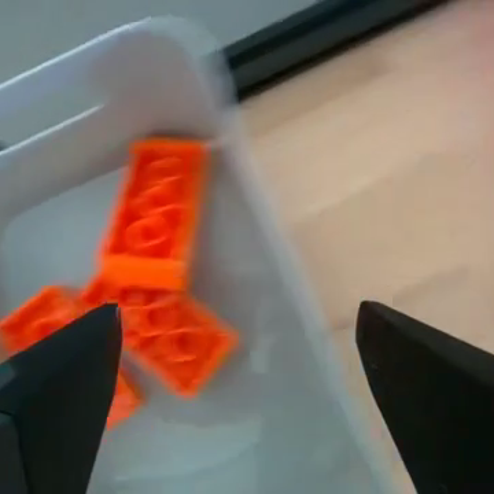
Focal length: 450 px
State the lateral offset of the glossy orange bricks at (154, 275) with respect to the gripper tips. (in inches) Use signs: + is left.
1.1
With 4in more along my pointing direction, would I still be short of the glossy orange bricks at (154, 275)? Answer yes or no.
no
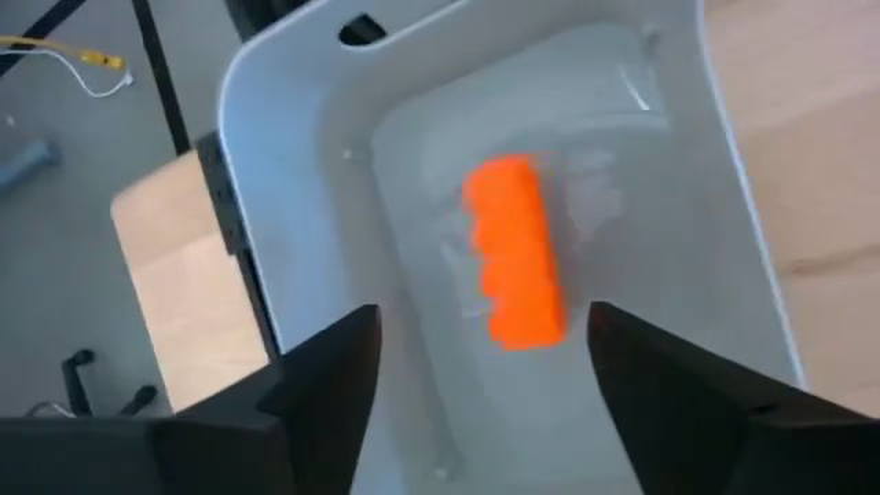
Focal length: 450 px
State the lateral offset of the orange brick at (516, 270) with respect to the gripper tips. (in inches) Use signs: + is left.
-0.6
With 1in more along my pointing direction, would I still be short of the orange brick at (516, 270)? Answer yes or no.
yes
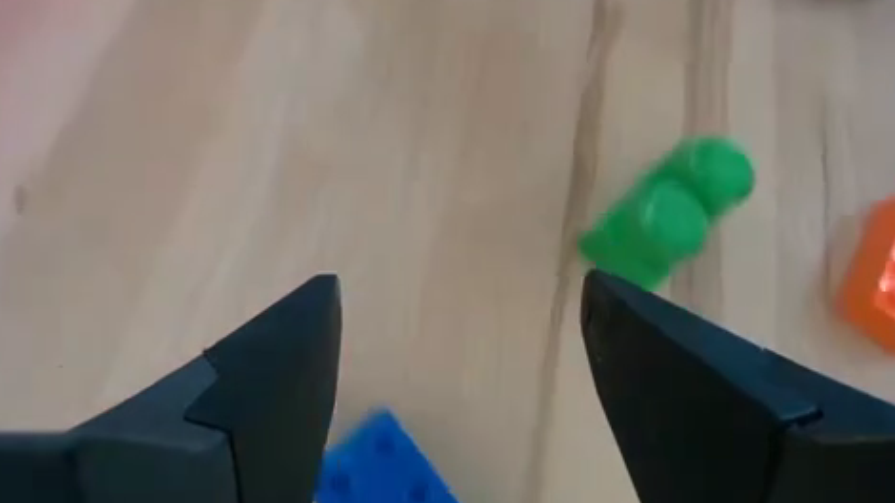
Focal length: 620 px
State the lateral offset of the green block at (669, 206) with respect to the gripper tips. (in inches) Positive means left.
-3.2
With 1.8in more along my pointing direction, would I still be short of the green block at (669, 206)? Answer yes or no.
yes
